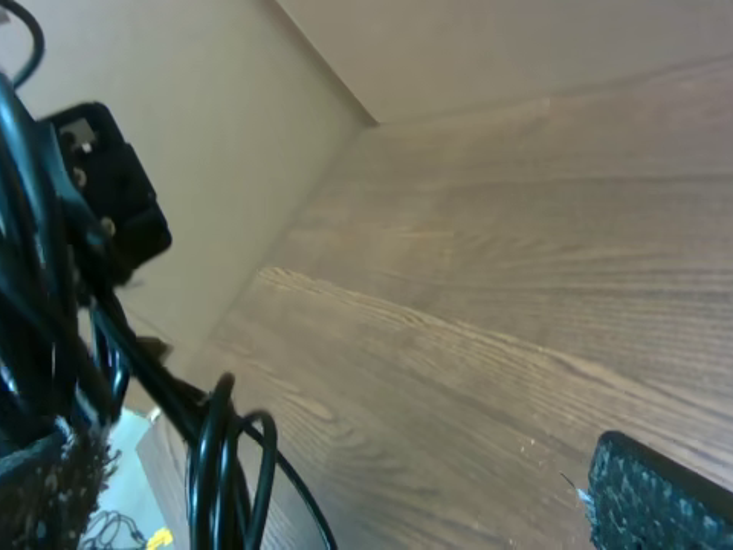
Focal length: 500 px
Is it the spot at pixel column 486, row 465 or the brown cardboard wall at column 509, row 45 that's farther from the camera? brown cardboard wall at column 509, row 45
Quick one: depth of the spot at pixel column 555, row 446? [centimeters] 41.0
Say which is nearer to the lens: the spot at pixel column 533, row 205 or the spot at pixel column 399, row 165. spot at pixel column 533, row 205
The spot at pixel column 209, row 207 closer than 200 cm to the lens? yes
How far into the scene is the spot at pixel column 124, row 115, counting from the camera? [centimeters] 86.4
